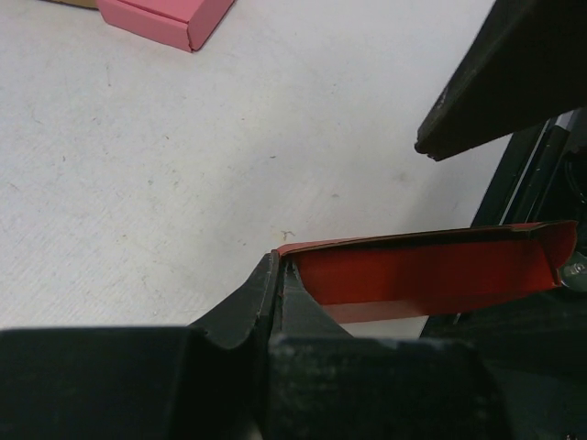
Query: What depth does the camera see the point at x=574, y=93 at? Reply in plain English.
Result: The distance from the camera to the point at x=574, y=93 is 10.1 cm.
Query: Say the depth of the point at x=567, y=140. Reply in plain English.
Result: The z-distance from the camera to the point at x=567, y=140 is 28.4 cm.
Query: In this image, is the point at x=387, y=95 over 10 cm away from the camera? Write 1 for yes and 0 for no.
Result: 1
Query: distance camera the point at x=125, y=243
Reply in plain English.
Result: The point at x=125, y=243 sits 23.1 cm from the camera.
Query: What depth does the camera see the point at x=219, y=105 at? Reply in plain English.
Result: In this image, the depth of the point at x=219, y=105 is roughly 27.7 cm.
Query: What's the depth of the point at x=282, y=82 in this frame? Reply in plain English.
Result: The distance from the camera to the point at x=282, y=82 comes out to 28.9 cm.
